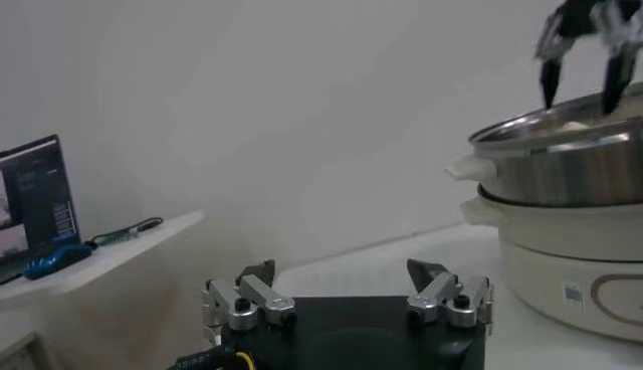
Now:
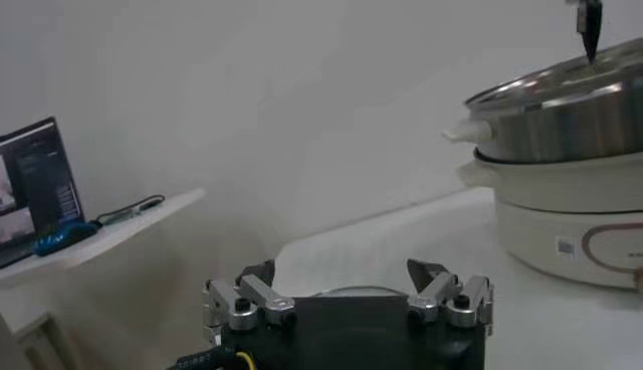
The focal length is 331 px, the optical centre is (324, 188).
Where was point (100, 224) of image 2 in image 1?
[95, 245]
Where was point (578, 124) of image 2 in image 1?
[585, 170]
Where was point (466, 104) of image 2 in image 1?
[470, 139]
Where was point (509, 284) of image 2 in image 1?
[514, 327]
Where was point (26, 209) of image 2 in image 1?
[21, 226]
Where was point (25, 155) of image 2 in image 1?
[25, 171]
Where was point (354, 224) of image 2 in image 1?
[353, 253]
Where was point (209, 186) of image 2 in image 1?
[208, 208]
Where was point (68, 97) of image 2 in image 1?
[73, 114]
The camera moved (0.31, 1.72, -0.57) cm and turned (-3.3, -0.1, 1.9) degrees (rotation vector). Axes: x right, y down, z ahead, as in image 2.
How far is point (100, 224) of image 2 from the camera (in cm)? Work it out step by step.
In image 1: (95, 245)
Lens distortion: small
Corrected for the turn = (95, 245) rotated by (3.3, 0.1, -1.9) degrees = (100, 233)
Disparity in y = 233 - 224 = 9 px, too small to triangulate
Depth ~ 61.3 cm
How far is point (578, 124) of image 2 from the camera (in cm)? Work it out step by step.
In image 1: (585, 170)
Lens distortion: small
Corrected for the turn = (585, 170) rotated by (3.3, 0.1, -1.9) degrees = (586, 142)
Disparity in y = 142 - 124 = 18 px
Pixels from centre = 142 - 188 = -46 px
Depth = (focal length * move down - pixels from centre * move ahead) / disparity = (331 * 1.72 - (-46) * (-0.57)) / 18 = (569.32 - 26.22) / 18 = 543.1 / 18 = 30.2 cm
